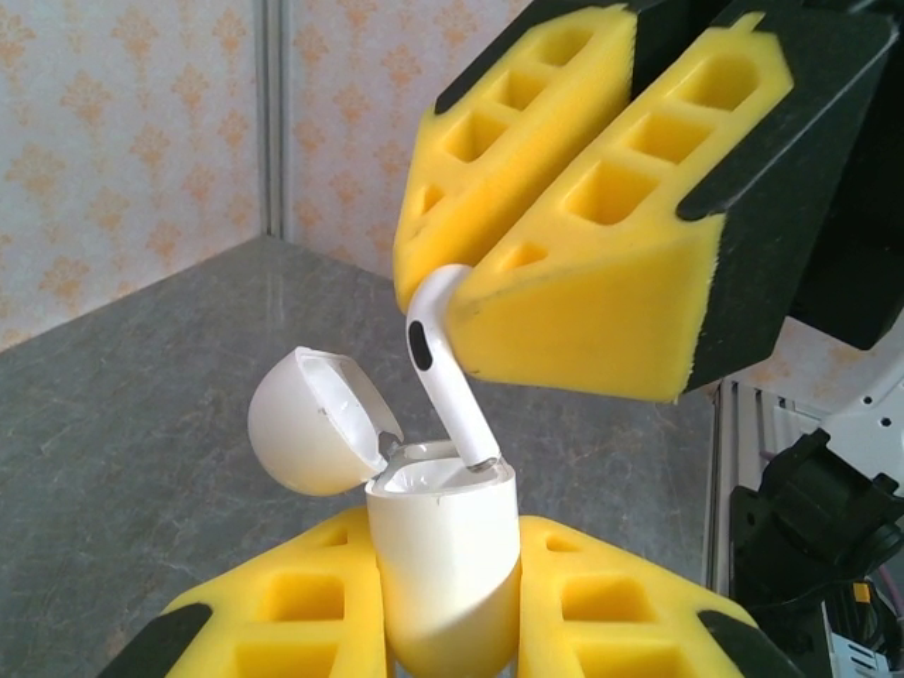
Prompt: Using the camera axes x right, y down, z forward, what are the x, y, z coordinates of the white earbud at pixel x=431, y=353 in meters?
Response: [-0.002, 0.002, 0.083]

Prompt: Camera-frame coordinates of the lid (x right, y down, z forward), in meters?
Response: [-0.016, 0.010, 0.071]

